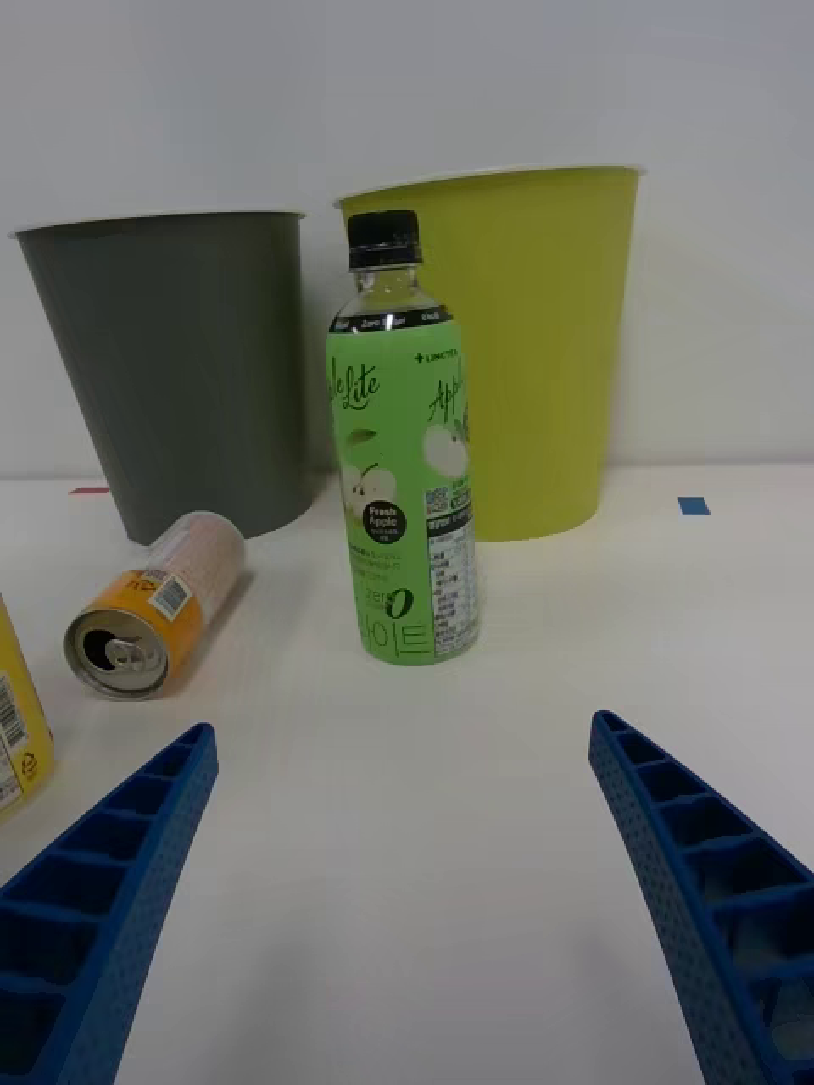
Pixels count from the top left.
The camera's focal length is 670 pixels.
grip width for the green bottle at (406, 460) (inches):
2.3
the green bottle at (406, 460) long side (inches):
8.2
